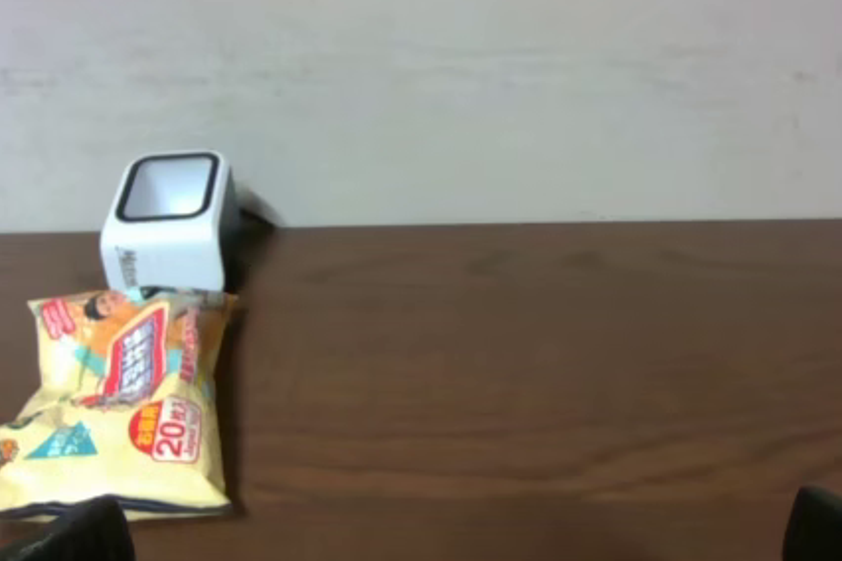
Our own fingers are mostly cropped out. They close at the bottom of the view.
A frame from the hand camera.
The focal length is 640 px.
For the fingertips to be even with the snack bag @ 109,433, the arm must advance 7 inches.
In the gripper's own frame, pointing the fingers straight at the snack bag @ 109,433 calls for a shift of 6 inches left and 4 inches down.
